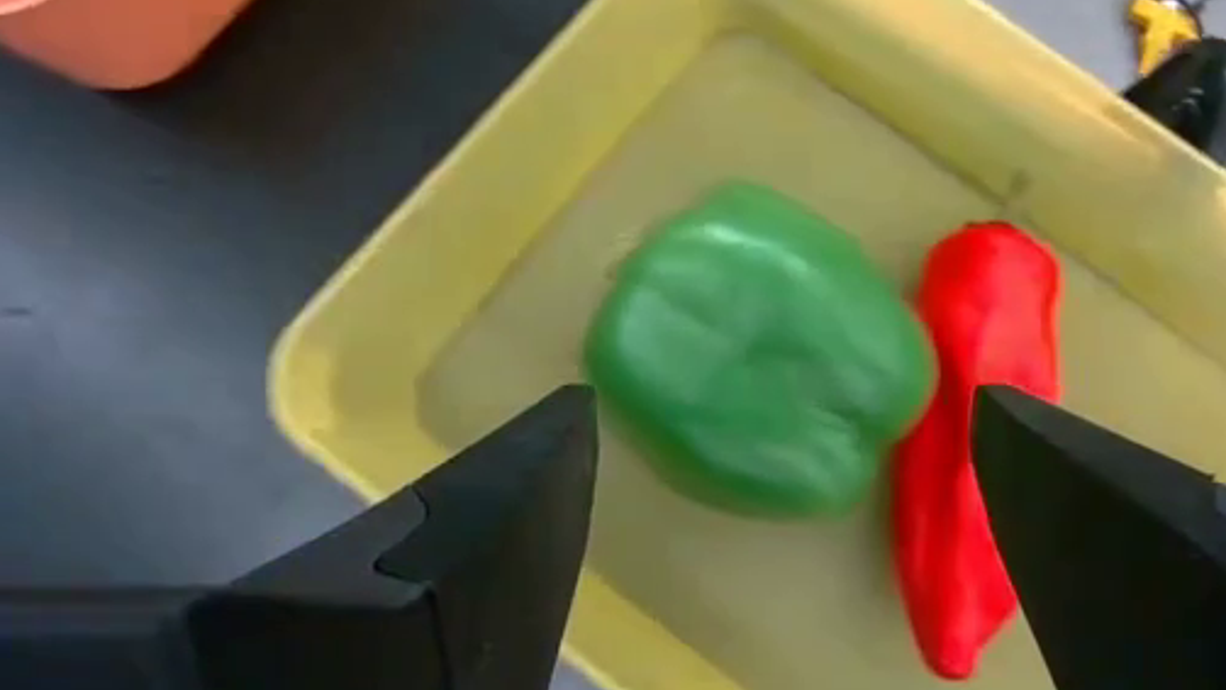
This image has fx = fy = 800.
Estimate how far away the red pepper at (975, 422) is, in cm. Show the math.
Actual size ~ 12.2 cm
Edges: (941, 674), (1003, 225)
Apparent size = sqrt((1003 - 941)**2 + (674 - 225)**2) = 453 px
Distance = focal length * actual size / apparent size = 800 * 12.2 / 453 = 21.5 cm
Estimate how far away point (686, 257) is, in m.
0.183
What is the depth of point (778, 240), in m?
0.182
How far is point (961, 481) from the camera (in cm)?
21.3
